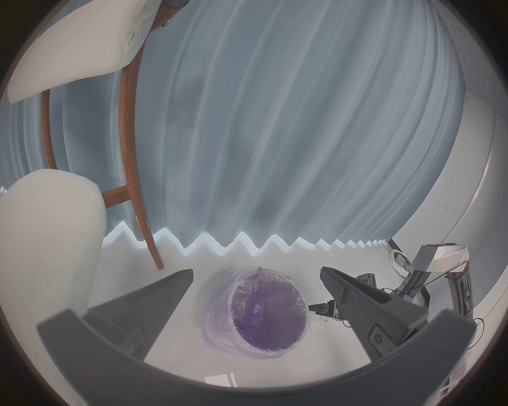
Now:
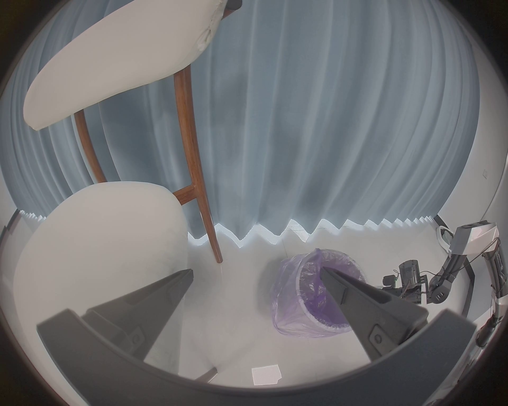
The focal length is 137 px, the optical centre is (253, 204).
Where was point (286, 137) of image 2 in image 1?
[239, 148]
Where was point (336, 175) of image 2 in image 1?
[290, 194]
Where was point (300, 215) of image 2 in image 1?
[250, 229]
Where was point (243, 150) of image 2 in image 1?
[190, 155]
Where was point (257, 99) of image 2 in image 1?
[213, 105]
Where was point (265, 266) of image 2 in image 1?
[207, 278]
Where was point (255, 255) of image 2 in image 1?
[199, 265]
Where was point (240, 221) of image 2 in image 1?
[183, 228]
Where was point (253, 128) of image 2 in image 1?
[204, 133]
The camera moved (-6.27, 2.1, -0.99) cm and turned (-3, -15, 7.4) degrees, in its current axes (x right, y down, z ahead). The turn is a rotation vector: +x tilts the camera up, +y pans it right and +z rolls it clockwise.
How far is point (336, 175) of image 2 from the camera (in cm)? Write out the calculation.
Match in image 1: (290, 194)
Lens distortion: too large to triangulate
Depth ≈ 51.6 cm
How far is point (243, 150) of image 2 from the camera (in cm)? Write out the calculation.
Match in image 1: (190, 155)
Lens distortion: too large to triangulate
Depth ≈ 37.0 cm
